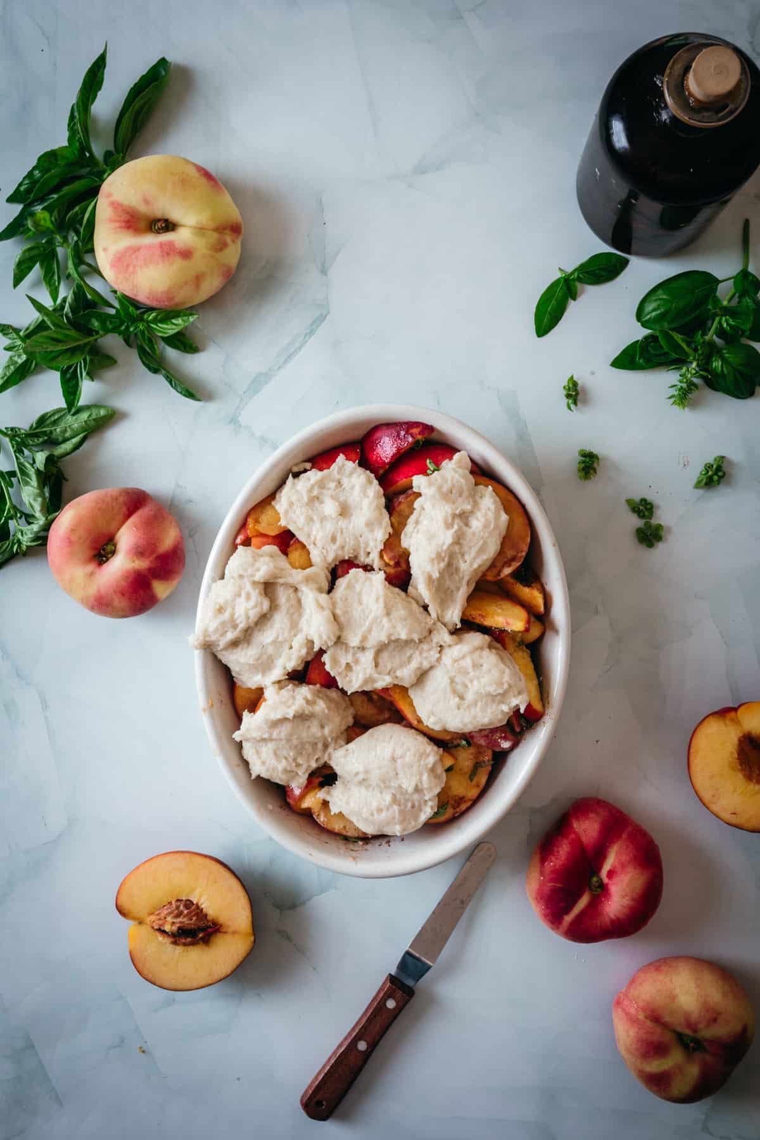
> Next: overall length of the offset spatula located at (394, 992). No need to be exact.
about 17 cm
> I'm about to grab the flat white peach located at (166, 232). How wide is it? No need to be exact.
about 8 cm
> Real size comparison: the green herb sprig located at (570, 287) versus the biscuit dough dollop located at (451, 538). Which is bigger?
the biscuit dough dollop
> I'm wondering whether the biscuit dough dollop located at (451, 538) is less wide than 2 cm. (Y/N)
N
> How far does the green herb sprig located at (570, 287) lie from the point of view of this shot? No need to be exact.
about 58 cm
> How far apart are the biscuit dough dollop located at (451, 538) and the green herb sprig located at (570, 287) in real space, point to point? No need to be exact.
about 18 cm
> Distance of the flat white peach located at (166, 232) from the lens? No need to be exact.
about 57 cm
